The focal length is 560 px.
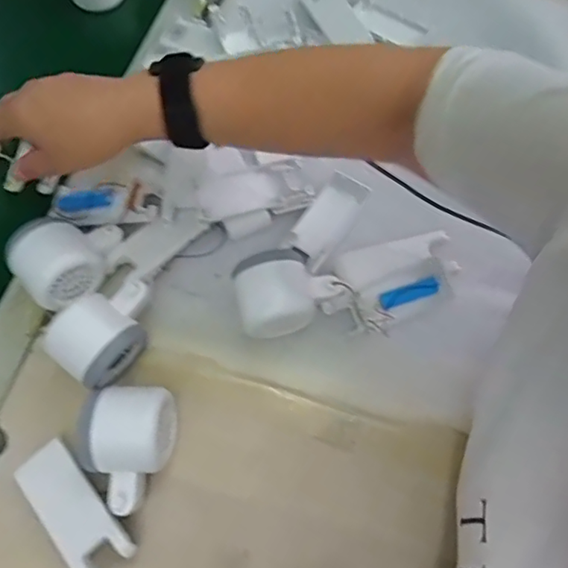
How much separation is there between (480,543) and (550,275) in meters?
0.145

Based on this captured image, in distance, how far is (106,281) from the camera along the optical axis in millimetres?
462

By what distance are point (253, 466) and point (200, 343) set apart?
0.341ft

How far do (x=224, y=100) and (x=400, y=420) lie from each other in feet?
0.878

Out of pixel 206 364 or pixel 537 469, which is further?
pixel 206 364

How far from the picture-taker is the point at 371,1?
56.3 cm

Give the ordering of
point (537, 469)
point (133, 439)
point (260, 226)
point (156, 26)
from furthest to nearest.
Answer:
point (156, 26) → point (260, 226) → point (133, 439) → point (537, 469)

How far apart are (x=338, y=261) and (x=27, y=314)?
0.261 meters

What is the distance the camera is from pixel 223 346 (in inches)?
17.80

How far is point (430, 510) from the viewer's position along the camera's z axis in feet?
1.323

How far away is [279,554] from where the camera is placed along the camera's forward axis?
1.317 feet

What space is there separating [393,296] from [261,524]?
7.75 inches

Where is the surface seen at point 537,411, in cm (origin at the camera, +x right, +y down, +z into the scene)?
(12.5, 6.3, 27.7)

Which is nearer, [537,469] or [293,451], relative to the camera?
[537,469]

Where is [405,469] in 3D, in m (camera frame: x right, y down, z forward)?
(0.089, 0.136, 0.414)

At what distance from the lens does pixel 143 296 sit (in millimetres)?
428

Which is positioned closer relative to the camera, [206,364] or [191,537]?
[191,537]

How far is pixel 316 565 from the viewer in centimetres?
40.0

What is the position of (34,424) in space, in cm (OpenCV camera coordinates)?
(-19.1, 10.7, 43.3)

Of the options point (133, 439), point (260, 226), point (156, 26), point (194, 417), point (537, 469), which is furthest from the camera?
point (156, 26)

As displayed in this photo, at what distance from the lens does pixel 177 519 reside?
406 millimetres

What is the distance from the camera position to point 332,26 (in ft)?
1.796

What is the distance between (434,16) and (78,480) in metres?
0.533
